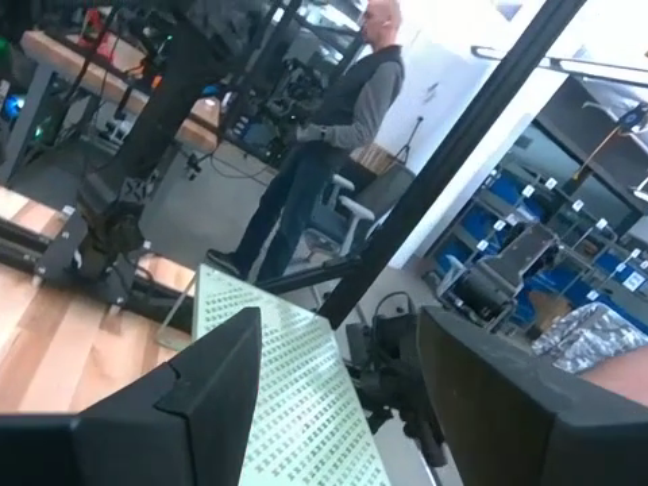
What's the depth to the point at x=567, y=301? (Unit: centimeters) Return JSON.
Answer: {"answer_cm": 505.0}
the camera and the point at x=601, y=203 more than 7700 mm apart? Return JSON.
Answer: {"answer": false}
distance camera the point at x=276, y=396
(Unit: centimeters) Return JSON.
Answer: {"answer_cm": 44.9}
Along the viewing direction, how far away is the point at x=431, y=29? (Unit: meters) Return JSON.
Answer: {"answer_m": 4.688}
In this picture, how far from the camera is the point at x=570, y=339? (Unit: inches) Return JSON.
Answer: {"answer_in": 128.1}
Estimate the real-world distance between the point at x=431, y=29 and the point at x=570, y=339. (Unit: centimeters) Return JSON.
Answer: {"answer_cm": 337.2}
